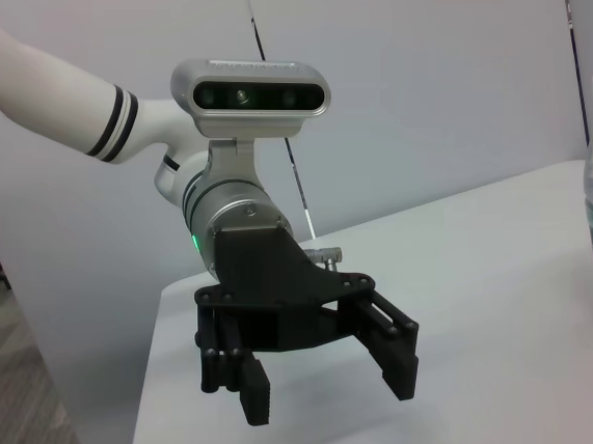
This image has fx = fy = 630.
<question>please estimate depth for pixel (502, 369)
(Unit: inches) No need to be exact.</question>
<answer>17 inches</answer>
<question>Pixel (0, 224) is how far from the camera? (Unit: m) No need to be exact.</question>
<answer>0.78 meters</answer>
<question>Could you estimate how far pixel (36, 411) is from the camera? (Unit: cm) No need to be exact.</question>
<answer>171 centimeters</answer>
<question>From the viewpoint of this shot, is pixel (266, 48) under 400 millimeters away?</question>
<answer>no</answer>
